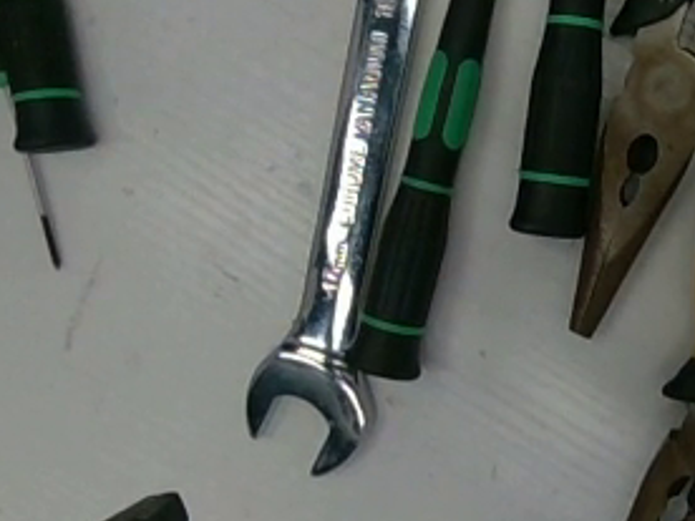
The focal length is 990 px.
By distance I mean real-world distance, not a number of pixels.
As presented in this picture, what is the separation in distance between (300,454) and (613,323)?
9.3 centimetres

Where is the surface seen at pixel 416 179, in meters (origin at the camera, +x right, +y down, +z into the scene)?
(0.017, -0.019, 0.240)

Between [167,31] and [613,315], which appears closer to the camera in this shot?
[613,315]

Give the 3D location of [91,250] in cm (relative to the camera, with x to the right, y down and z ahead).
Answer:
(-6.9, -0.2, 28.4)

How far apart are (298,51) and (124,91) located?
0.162 ft

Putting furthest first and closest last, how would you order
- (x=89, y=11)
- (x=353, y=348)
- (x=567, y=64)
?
(x=89, y=11) → (x=353, y=348) → (x=567, y=64)

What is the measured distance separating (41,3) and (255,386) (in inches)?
4.31

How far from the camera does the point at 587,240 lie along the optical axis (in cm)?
23.2

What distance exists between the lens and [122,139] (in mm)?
276

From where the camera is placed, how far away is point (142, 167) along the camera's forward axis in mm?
275

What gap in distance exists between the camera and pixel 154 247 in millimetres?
277

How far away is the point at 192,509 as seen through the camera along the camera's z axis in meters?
0.28

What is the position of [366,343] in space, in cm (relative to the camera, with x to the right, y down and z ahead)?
(0.5, 2.1, 24.7)

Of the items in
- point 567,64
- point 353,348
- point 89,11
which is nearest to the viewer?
point 567,64

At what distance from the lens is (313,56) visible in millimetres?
255

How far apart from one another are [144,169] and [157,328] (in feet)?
0.14

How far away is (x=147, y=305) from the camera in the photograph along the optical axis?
28.1cm

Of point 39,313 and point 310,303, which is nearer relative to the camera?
point 310,303

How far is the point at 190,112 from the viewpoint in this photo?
0.881 feet

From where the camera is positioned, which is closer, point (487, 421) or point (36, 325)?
point (487, 421)

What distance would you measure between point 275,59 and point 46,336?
0.10 m

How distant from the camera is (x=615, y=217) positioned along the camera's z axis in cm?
22.6

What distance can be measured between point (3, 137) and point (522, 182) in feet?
0.48
